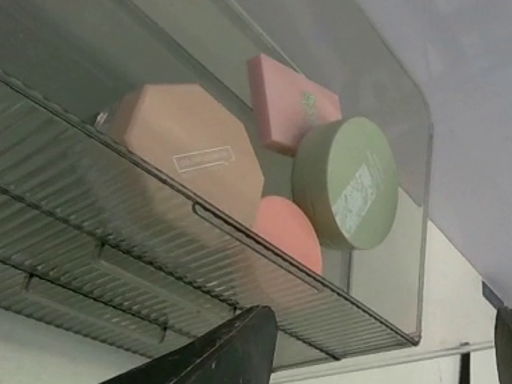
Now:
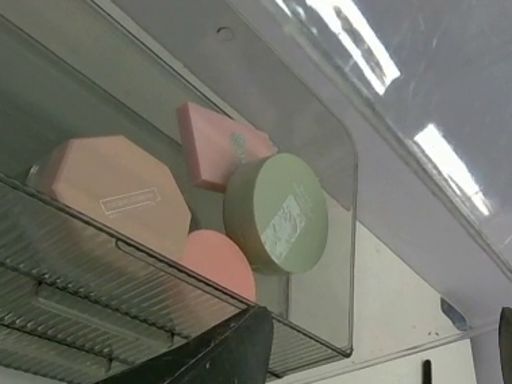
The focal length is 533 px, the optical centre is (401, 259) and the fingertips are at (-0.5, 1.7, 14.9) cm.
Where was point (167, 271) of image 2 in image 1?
[241, 240]
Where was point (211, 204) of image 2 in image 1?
[280, 168]
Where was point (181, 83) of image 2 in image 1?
[250, 33]
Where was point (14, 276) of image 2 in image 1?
[76, 234]
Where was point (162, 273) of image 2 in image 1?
[236, 243]
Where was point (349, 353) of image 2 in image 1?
[417, 341]
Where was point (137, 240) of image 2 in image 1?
[212, 203]
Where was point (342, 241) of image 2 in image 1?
[410, 217]
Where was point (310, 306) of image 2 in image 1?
[373, 285]
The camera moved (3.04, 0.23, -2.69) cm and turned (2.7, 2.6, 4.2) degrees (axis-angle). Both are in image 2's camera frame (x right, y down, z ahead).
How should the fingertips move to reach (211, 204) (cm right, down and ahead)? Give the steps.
Same point in image 1: (280, 168)
Lens distortion: small
Without the rotation = (280, 168) rotated by (-2.7, -2.6, -4.2) degrees = (250, 203)
Shift in x = 250 - 211 = 39 px
Pixels from centre = 250 - 401 = -151 px
Depth = (focal length · move right - pixels from centre · move ahead) / shift = (533 · 3.04 - (-151) · (-2.69)) / 39 = (1620.32 - 406.19) / 39 = 1214.13 / 39 = 31.1 cm
Right of the camera = (x - centre x) · depth / focal length = (211 - 401) · 31.1 / 533 = -11.1 cm
Down from the camera = (y - centre y) · depth / focal length = (204 - 259) · 31.1 / 533 = -3.2 cm
Offset = (right, down, depth) - fingertips = (-11.1, -3.2, 31.1) - (-0.5, 1.7, 14.9) = (-10.6, -4.9, 16.2) cm
Would the fingertips close on that exact spot? no
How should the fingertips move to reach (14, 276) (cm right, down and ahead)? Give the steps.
Same point in image 1: (76, 234)
Lens distortion: too large to triangulate
Depth ≈ 21.6 cm
Right of the camera ≈ -16.0 cm
Down from the camera ≈ 0.7 cm
Offset = (right, down, depth) - fingertips = (-16.0, 0.7, 21.6) - (-0.5, 1.7, 14.9) = (-15.5, -1.0, 6.7) cm
Would the fingertips close on that exact spot? no
